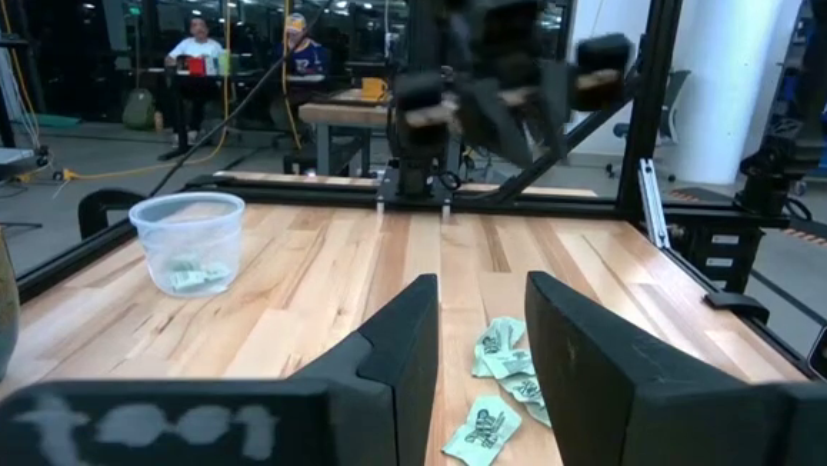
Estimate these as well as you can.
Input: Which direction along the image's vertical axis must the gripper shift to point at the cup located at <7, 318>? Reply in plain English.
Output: Should be down.
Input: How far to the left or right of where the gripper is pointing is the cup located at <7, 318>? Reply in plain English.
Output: It's 0.324 meters left.
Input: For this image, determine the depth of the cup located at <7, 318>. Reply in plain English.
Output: Close to 0.329 meters.
